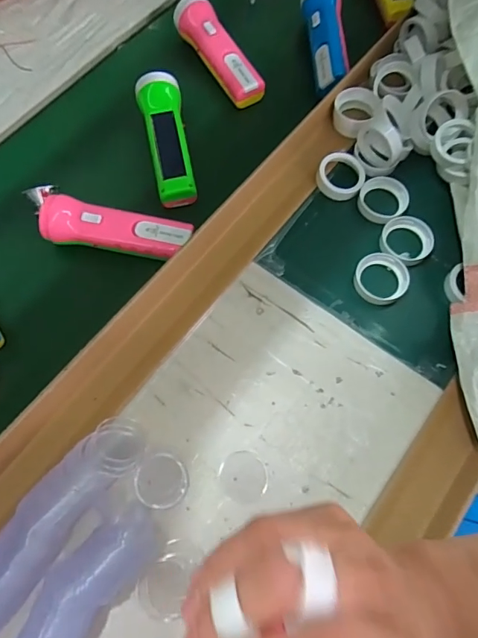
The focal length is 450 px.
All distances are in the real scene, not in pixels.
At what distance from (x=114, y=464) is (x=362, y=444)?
226 millimetres

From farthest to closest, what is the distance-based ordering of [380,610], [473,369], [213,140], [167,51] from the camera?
[167,51]
[213,140]
[473,369]
[380,610]

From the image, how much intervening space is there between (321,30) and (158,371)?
0.491m

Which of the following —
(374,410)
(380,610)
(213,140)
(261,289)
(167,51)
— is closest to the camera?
(380,610)

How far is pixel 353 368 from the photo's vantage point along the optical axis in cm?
44.3

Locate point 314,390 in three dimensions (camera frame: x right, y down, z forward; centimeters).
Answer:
(7.3, 6.9, 43.4)

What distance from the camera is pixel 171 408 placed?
0.428 metres

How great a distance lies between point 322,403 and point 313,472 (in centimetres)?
6.4

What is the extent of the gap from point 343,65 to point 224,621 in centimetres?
60.8

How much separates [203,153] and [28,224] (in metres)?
0.220

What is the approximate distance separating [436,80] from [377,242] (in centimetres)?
20.1

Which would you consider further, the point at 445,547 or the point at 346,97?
the point at 346,97

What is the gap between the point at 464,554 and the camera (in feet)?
0.754

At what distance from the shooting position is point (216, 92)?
602mm

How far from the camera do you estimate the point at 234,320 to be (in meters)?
0.457

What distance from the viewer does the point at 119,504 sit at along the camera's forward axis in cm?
38.9

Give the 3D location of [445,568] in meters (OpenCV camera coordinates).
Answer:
(0.102, 0.123, 0.221)

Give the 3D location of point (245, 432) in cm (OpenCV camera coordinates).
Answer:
(0.6, 10.6, 42.0)

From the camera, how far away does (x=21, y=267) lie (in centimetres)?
50.3

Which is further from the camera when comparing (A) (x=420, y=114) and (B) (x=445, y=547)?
(A) (x=420, y=114)

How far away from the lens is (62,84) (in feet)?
1.976

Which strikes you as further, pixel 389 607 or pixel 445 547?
pixel 445 547

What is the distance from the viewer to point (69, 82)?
1.986 feet
